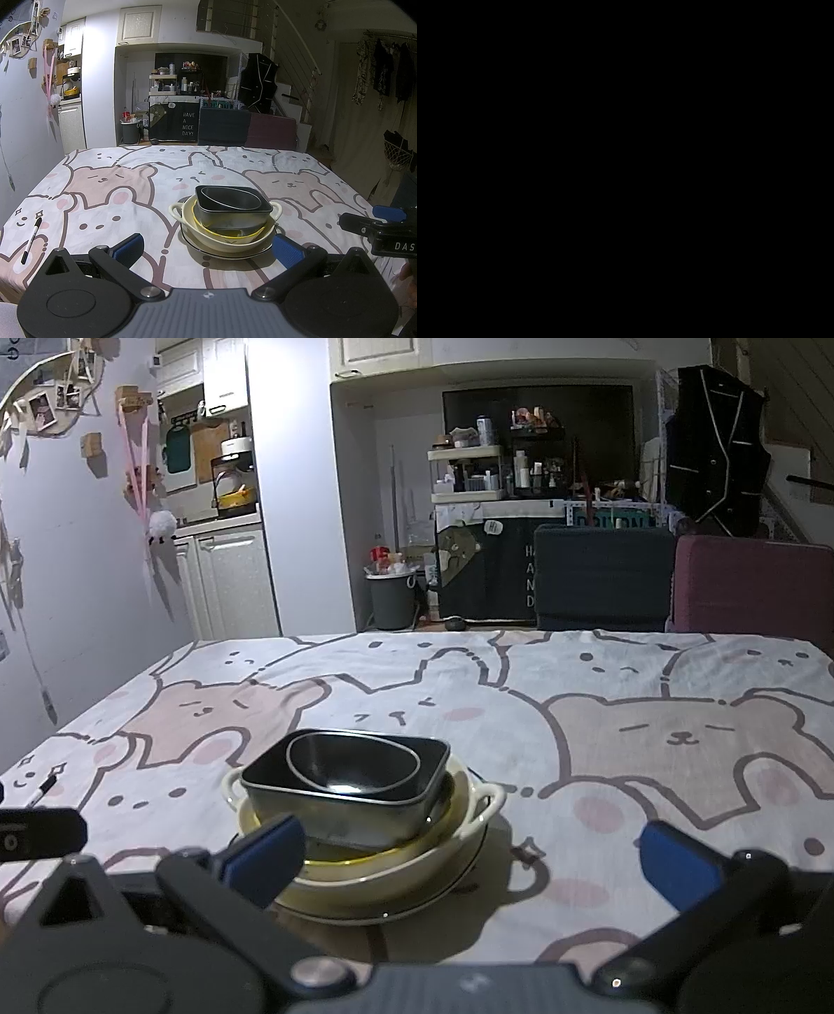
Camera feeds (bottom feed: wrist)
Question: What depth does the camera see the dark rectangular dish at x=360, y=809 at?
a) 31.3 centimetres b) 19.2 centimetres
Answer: a) 31.3 centimetres

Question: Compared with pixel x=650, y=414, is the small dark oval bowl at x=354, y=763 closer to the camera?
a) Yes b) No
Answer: a) Yes

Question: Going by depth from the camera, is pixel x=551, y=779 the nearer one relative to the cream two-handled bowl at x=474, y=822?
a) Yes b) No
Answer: b) No

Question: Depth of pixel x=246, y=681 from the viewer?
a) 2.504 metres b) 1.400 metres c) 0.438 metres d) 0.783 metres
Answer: d) 0.783 metres

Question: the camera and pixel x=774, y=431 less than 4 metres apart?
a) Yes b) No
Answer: a) Yes

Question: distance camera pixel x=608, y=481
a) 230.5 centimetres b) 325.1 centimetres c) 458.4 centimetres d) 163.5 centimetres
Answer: a) 230.5 centimetres

